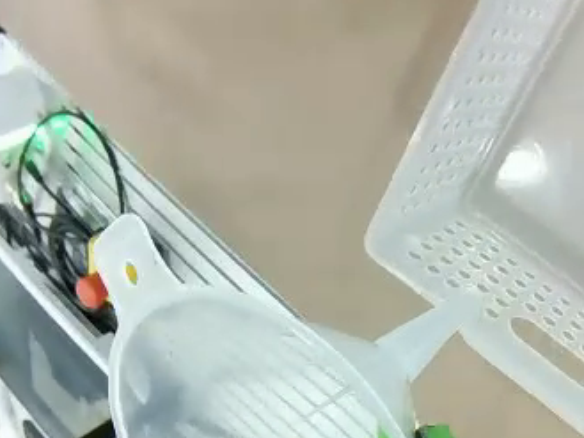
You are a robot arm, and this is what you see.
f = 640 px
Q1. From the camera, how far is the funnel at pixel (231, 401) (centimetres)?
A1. 17.0 centimetres from the camera.

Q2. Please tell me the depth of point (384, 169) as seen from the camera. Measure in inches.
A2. Roughly 15.1 inches.

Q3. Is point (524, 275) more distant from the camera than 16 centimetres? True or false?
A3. True.

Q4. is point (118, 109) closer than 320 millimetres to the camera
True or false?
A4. False.

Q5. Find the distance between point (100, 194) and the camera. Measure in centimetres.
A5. Approximately 84.6 centimetres.

